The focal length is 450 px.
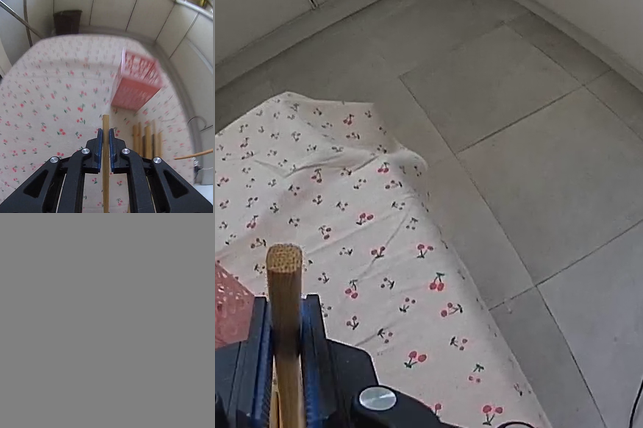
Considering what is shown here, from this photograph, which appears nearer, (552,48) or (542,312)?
(542,312)

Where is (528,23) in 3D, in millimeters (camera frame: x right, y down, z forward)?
(257, -431, 985)

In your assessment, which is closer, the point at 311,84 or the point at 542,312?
the point at 542,312

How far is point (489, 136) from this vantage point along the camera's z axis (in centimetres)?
81.6

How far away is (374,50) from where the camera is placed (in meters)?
1.10

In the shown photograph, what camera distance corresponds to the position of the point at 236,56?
1164 millimetres

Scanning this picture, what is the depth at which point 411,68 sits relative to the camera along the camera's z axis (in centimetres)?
100.3

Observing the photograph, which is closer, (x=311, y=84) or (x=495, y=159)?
(x=495, y=159)

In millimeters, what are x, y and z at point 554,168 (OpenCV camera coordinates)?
(213, -72, 733)

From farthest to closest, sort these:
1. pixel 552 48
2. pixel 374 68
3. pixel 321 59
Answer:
pixel 321 59, pixel 374 68, pixel 552 48

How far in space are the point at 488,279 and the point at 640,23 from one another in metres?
0.45

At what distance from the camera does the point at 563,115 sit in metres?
0.80

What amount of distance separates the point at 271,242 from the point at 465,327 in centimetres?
22.4

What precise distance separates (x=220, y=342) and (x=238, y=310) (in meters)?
0.04

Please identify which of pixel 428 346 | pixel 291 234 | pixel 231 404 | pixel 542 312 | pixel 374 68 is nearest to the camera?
pixel 231 404

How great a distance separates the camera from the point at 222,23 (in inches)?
42.28

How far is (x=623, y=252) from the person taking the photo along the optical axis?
615 mm

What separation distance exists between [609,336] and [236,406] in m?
0.57

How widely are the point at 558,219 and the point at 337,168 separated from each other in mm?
361

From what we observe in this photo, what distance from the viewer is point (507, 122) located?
82.3 centimetres

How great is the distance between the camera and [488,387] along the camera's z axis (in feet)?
1.01

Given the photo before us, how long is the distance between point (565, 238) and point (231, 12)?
101.6 centimetres

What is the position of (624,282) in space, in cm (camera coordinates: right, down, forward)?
(28.0, 9.3, 59.0)
